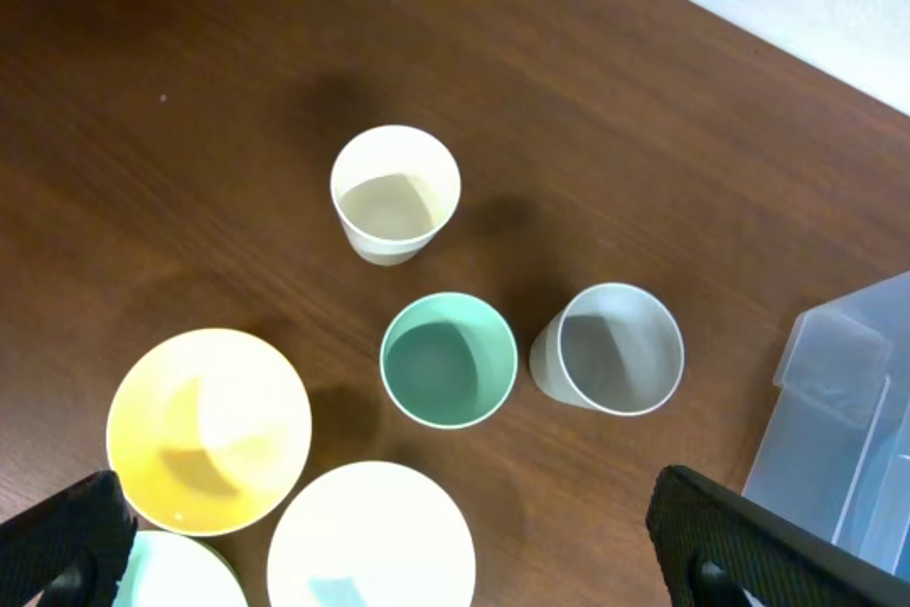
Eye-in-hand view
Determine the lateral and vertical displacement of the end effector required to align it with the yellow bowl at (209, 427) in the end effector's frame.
12.5 centimeters left / 16.4 centimeters down.
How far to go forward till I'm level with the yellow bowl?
22.3 centimeters.
